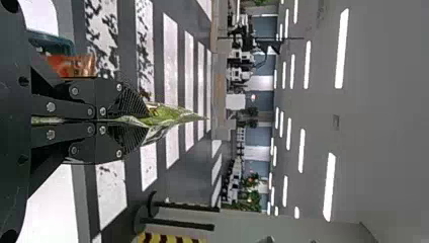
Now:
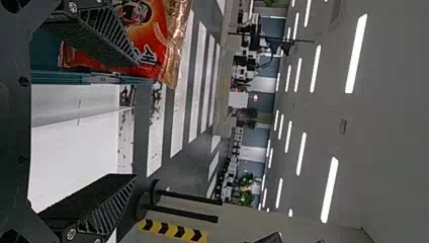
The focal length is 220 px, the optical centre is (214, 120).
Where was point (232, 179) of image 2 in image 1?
[237, 181]
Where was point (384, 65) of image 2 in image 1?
[368, 59]
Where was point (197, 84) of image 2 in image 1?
[189, 92]
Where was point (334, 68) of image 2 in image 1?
[324, 63]
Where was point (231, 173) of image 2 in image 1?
[236, 175]
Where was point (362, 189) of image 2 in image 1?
[358, 184]
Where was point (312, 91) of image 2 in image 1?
[306, 87]
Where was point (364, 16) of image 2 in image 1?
[346, 11]
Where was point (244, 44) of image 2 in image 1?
[236, 46]
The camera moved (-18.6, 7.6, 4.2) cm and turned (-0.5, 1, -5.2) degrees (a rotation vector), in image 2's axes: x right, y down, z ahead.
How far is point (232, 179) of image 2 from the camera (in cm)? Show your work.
In image 1: (237, 181)
Lens distortion: small
With the camera's turn undone = (237, 181) rotated by (0.5, -1, 5.2) degrees = (228, 181)
Disparity in x = 228 - 232 = -4 px, too small to triangulate
Estimated depth ≈ 1008.5 cm
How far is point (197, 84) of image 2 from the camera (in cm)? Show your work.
In image 1: (189, 92)
Lens distortion: small
With the camera's turn undone = (189, 92) rotated by (0.5, -1, 5.2) degrees = (188, 88)
Disparity in x = 188 - 197 = -9 px, too small to triangulate
Estimated depth ≈ 429.0 cm
